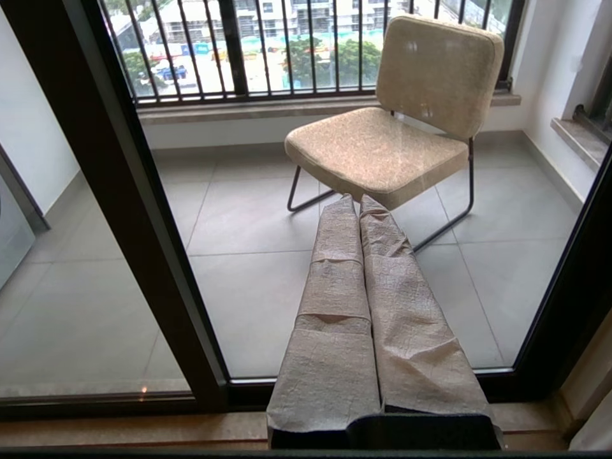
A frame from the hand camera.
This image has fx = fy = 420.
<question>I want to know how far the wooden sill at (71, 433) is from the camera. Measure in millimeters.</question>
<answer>1218 mm.</answer>
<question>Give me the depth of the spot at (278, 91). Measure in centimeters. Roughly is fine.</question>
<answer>217 cm.</answer>
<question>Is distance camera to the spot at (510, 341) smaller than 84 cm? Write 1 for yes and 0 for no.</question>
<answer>0</answer>
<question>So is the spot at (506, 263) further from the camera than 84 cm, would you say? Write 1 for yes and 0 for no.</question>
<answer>1</answer>
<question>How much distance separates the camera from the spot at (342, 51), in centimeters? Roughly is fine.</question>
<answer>203 cm.</answer>
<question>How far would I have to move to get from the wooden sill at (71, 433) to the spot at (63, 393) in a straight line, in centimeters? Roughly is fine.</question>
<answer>15 cm.</answer>
